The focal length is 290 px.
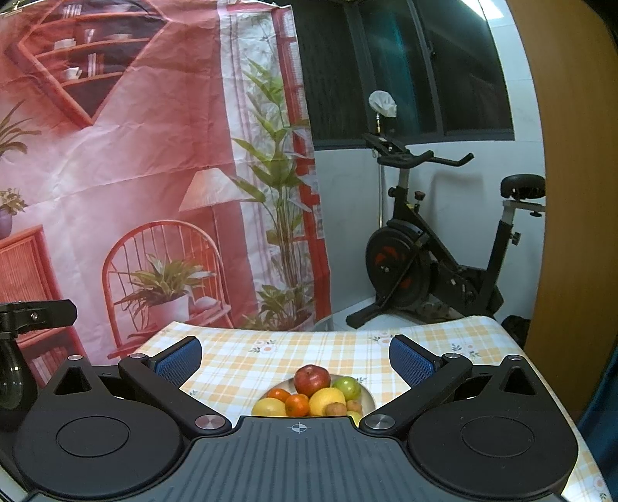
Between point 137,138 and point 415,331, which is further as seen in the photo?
point 137,138

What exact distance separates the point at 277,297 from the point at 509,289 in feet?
3.77

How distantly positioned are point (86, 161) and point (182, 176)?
310 mm

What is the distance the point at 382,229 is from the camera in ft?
4.98

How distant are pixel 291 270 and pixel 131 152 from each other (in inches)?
28.96

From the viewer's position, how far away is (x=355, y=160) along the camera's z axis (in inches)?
64.95

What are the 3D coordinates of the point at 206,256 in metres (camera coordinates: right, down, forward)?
(-0.293, -0.043, 0.906)

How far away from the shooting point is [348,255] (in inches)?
69.42

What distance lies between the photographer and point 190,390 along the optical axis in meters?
0.52

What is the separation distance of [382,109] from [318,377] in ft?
5.65

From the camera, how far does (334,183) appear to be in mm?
1627

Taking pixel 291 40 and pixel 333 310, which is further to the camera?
pixel 333 310

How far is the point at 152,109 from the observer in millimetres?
688

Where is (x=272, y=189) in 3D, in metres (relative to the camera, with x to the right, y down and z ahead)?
(-0.087, -0.299, 1.037)

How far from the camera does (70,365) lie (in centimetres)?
6.8

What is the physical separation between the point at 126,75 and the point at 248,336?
0.84 m

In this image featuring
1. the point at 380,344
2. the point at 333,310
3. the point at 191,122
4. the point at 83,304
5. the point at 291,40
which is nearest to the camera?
the point at 380,344

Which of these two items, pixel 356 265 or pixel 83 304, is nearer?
pixel 83 304

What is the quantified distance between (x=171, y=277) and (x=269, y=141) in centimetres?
59.6

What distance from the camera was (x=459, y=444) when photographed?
0.146 feet

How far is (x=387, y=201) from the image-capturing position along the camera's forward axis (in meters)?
1.75

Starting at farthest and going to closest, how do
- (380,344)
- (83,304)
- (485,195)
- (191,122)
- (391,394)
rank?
(485,195) > (191,122) > (83,304) > (380,344) > (391,394)

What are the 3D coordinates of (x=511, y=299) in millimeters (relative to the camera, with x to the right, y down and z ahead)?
(1091, 146, 1153)
